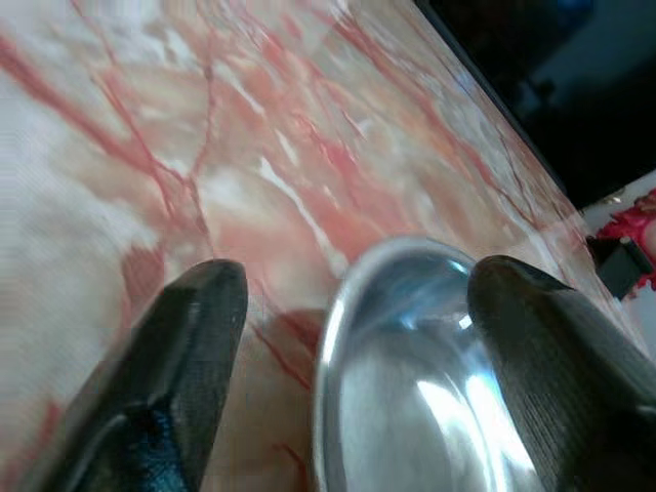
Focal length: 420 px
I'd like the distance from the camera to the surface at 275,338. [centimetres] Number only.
15.3
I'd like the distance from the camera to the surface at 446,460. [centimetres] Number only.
17.4
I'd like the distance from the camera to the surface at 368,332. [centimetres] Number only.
17.4
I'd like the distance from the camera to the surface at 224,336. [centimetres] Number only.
8.6
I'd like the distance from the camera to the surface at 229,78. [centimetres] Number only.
21.8
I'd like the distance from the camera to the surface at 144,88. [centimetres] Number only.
17.5
